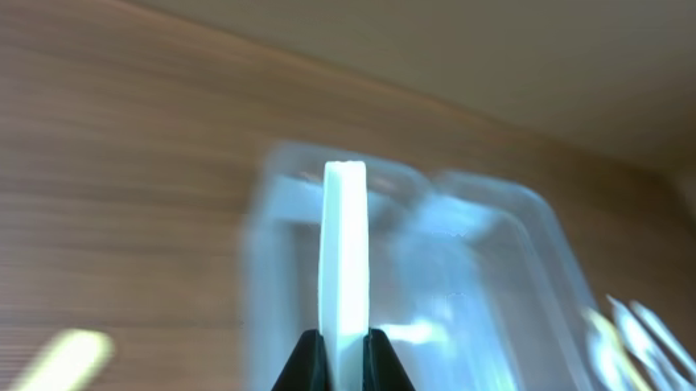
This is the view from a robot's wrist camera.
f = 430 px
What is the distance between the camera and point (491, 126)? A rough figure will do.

25 inches

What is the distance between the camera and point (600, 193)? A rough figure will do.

27 inches

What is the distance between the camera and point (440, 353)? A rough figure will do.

15 inches

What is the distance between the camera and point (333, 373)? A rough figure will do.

3 inches

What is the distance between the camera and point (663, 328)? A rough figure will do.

22 inches

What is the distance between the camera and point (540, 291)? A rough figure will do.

19 inches

